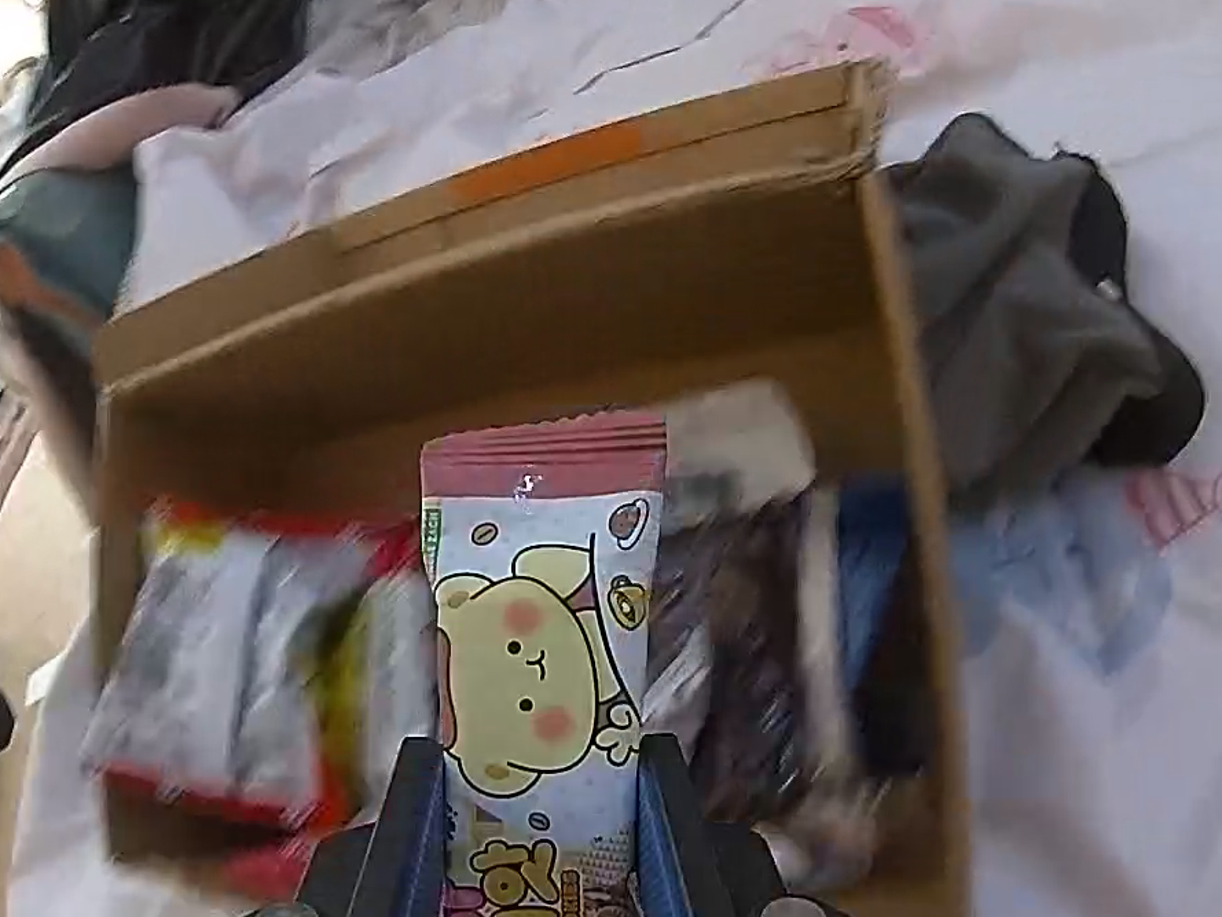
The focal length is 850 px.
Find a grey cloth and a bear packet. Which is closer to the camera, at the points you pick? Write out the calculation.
Grey cloth: pixel (1035, 355), depth ≈ 23.8 cm
Bear packet: pixel (539, 523), depth ≈ 11.3 cm
Depths: 11.3 < 23.8
Closer: bear packet
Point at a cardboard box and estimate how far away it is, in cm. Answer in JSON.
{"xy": [722, 238], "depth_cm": 20.7}
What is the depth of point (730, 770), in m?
0.221
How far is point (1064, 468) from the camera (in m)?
0.265
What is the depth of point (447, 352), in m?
0.279
